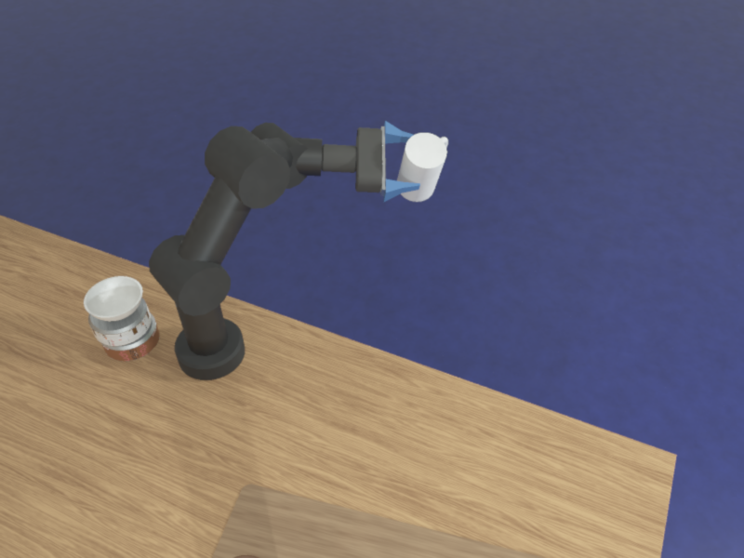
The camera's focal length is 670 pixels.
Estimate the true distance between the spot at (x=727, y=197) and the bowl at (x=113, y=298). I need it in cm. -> 242.2cm
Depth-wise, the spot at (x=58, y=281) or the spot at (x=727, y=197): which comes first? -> the spot at (x=58, y=281)
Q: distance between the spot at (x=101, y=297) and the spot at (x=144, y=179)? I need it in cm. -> 185.3cm
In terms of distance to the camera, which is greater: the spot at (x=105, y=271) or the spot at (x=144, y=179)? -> the spot at (x=144, y=179)
